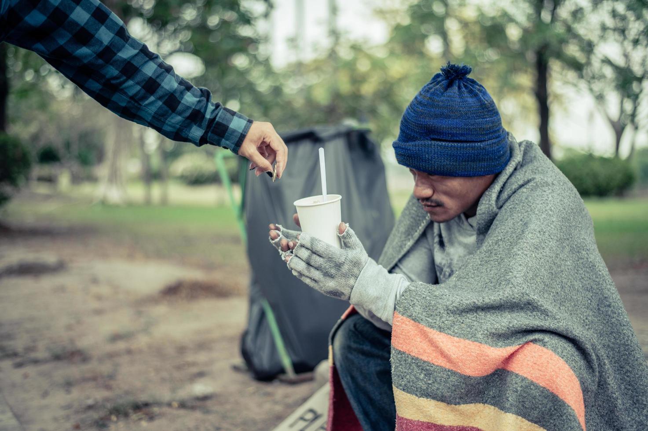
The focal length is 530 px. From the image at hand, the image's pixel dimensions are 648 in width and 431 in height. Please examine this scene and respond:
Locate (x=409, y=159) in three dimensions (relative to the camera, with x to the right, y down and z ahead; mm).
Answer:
(260, -169, 1611)

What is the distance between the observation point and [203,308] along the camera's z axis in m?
4.55

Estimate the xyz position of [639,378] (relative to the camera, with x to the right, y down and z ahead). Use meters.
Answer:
(0.87, 0.45, 1.46)

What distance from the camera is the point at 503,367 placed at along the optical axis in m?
1.29

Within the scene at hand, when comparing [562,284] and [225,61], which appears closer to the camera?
[562,284]

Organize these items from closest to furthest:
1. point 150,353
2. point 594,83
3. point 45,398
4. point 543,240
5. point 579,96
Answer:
1. point 543,240
2. point 45,398
3. point 150,353
4. point 594,83
5. point 579,96

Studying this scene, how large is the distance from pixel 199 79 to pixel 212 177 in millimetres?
22565

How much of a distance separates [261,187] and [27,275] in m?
4.28

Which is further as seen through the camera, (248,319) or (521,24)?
(521,24)

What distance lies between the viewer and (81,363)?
322 centimetres

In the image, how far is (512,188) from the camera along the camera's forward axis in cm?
155

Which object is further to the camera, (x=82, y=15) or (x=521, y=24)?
(x=521, y=24)

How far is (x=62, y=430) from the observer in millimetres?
2373

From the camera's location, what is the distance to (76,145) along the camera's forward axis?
32844 mm

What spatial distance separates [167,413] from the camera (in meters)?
2.57

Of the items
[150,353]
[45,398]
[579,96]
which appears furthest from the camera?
[579,96]

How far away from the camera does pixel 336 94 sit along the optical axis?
720 cm

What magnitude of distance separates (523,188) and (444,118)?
12.0 inches

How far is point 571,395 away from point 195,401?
6.64ft

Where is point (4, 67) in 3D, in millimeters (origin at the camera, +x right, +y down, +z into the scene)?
(-5658, -2623, 9375)

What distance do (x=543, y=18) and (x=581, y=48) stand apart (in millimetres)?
820

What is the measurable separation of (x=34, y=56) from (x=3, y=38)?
665 cm

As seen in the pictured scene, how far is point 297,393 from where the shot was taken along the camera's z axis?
2811 millimetres
